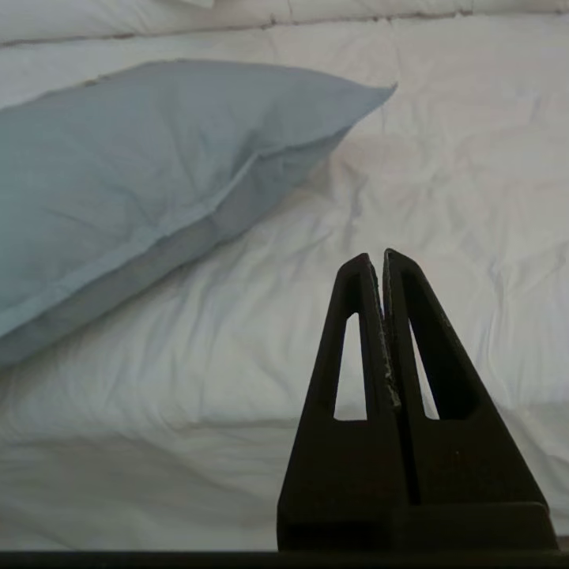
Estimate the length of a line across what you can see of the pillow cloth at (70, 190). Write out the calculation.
Physical span ≈ 19.2 cm
Edge pixels: (26, 103), (126, 298)
Span in the image = √((126 - 26)² + (298 - 103)²) = 219 px
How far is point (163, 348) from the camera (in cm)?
45.9
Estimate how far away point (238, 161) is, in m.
0.463
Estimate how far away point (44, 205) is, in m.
0.376
